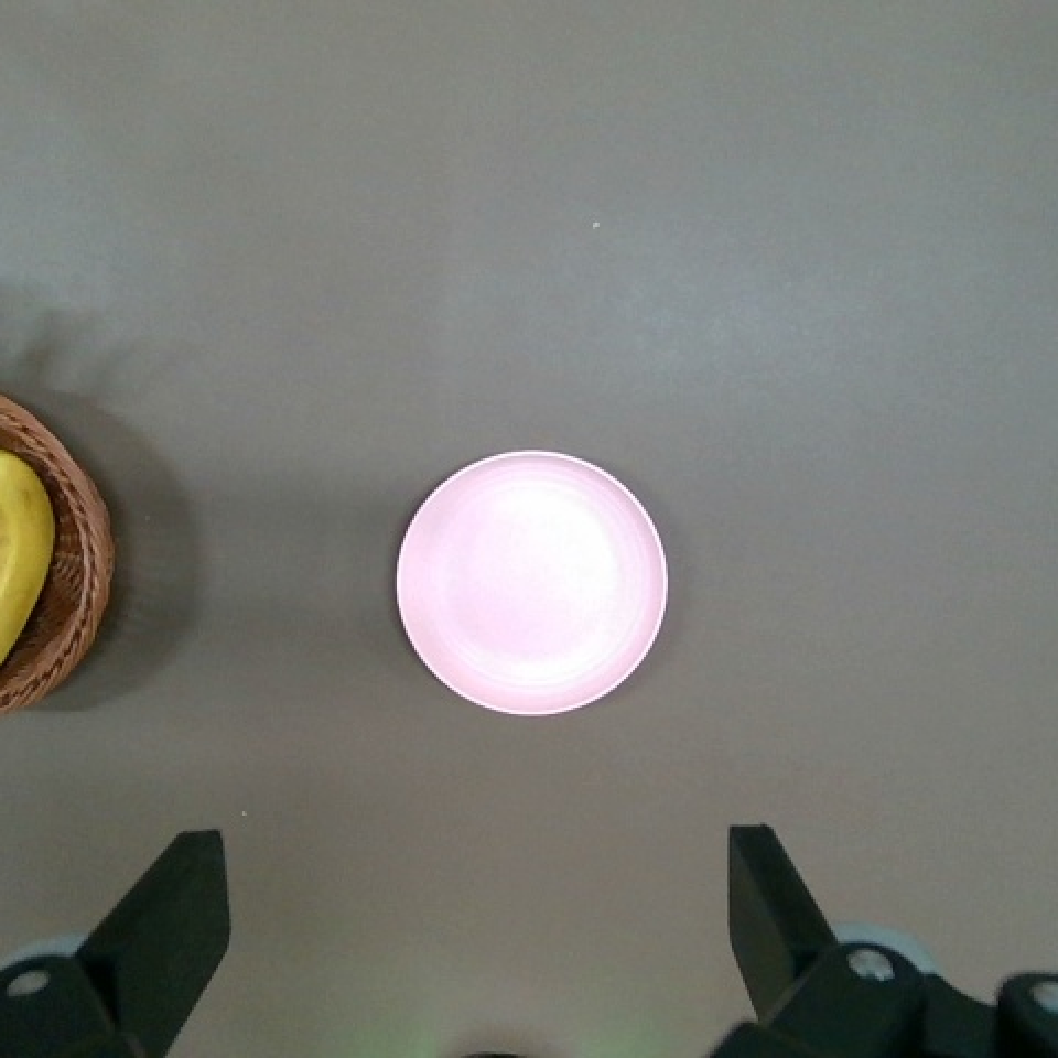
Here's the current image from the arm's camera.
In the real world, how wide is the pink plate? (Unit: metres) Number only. 0.197
